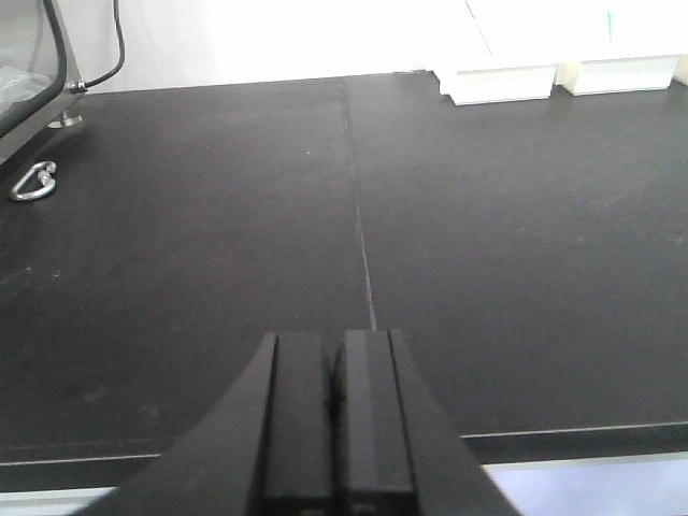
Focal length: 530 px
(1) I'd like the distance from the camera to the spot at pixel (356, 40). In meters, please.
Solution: Close to 0.895 m.
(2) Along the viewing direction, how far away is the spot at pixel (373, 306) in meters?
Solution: Looks like 0.372 m.
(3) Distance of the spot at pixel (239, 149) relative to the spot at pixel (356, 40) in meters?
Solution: I get 0.363 m.
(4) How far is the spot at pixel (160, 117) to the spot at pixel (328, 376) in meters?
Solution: It comes to 0.758 m.
